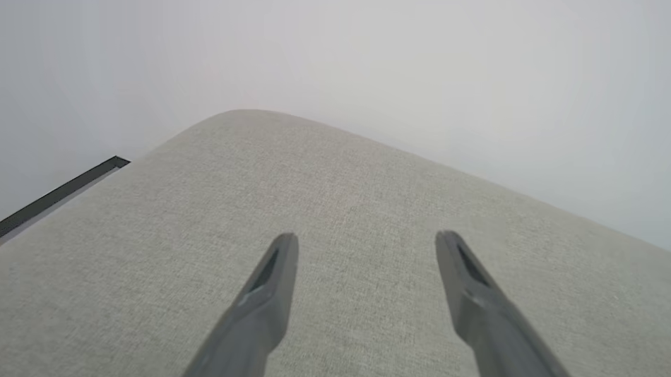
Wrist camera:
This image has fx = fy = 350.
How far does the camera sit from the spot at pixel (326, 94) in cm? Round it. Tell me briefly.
About 59 centimeters from the camera.

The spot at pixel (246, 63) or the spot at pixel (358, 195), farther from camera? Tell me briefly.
Looks like the spot at pixel (246, 63).

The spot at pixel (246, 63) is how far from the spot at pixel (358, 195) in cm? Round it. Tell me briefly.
Estimated: 38 centimeters.

